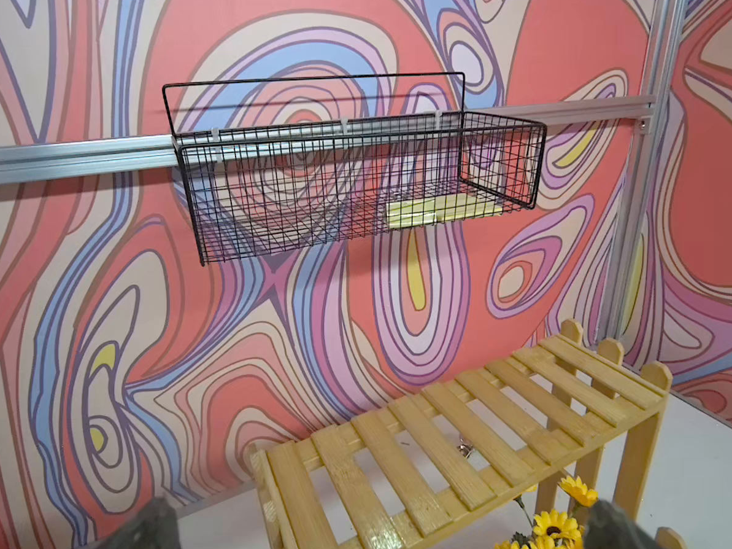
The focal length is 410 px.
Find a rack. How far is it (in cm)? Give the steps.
Location: (298, 183)
Edges: (182, 174), (527, 120)
Size in pixels = √((527 − 182)² + (174 − 120)²) = 349 px
Actual size ≈ 50.0 cm
Distance = focal length × actual size / size in pixels = 410 × 50.0 / 349 = 58.7 cm
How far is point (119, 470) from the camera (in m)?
0.547
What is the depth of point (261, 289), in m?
0.565
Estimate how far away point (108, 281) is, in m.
0.482
